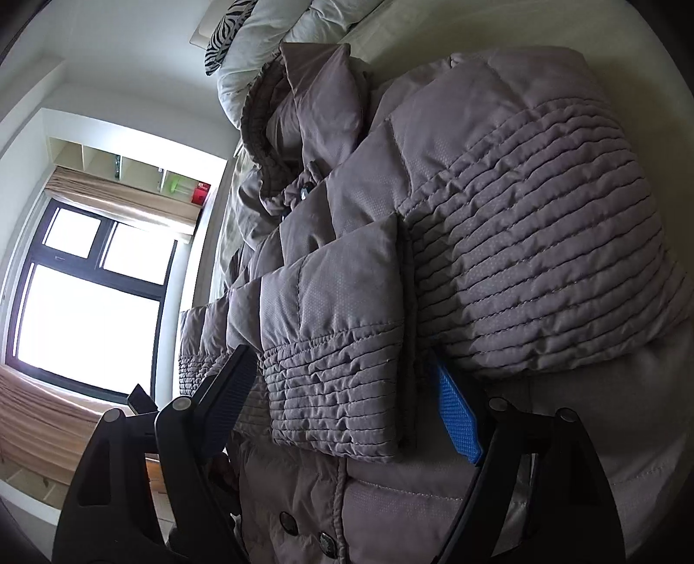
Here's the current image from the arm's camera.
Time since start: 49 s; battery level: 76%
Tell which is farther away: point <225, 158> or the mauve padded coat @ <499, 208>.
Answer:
point <225, 158>
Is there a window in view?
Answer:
Yes, on the left.
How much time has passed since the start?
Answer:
49 s
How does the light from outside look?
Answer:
Very bright and overexposed.
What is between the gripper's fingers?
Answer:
Part of a quilted, greyish-mauve jacket.
